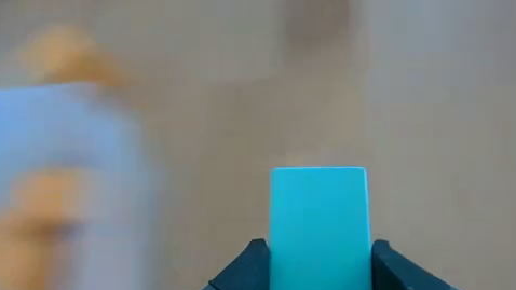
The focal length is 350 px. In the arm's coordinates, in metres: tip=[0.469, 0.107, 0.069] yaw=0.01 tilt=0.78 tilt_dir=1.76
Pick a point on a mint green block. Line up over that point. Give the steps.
Mint green block: pixel (318, 271)
Spot straight below the gripper: (321, 259)
Gap right in the image ≈ 0.000 m
Gap up in the image ≈ -0.007 m
Image right, in the arm's axes = (cos(yaw), sin(yaw)) = (cos(0.01), sin(0.01)) = (1.000, 0.010)
Image up, in the arm's axes = (-sin(yaw), cos(yaw)) = (-0.010, 1.000)
Move = gap right × image right + gap up × image up = 0.000 × (1.000, 0.010) + (-0.007) × (-0.010, 1.000) = (0.000, -0.007) m
Goal = tip + move = (0.469, 0.107) + (0.000, -0.007) = (0.469, 0.100) m
Distance to move = √(0.000² + (-0.007)²) = 0.007 m
Lined up already (within 0.02 m)? 0.007 < 0.02, so yes
